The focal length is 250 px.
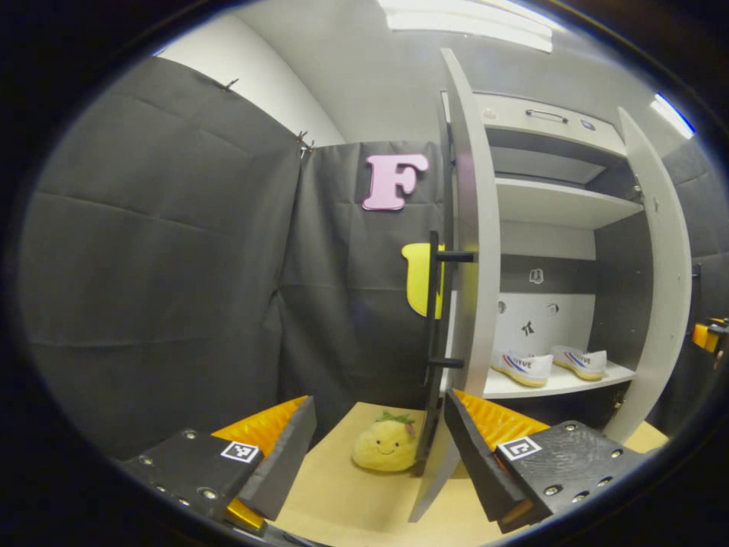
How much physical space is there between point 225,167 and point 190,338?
0.739 metres

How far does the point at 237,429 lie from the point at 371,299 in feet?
3.166

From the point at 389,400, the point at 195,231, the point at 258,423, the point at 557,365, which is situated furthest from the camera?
the point at 389,400

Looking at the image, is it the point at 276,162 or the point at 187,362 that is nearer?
the point at 187,362

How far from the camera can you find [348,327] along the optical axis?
41.71 inches

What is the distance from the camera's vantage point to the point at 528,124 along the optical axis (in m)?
0.389

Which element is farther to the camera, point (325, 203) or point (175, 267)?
point (325, 203)

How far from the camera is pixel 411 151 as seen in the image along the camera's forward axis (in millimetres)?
1128

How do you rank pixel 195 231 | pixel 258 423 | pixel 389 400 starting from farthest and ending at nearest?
pixel 389 400
pixel 195 231
pixel 258 423

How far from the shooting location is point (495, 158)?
0.581 metres

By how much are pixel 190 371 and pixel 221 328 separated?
0.240m

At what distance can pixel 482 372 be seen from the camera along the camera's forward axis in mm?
157

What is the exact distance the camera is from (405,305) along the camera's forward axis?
1001 mm

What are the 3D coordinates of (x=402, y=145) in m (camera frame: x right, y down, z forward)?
(0.200, -0.796, 1.147)

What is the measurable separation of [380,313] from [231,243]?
0.707 metres

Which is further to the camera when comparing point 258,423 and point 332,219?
point 332,219

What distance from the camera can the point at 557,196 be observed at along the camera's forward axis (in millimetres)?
431

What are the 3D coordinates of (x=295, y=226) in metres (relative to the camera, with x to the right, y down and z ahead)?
(-0.354, -0.273, 1.177)

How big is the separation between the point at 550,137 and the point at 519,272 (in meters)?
0.488

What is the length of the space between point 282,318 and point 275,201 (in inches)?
25.73

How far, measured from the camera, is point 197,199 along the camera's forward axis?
67.8 cm

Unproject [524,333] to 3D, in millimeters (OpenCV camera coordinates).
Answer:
(523, 223, 650)

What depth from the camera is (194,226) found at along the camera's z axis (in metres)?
0.687
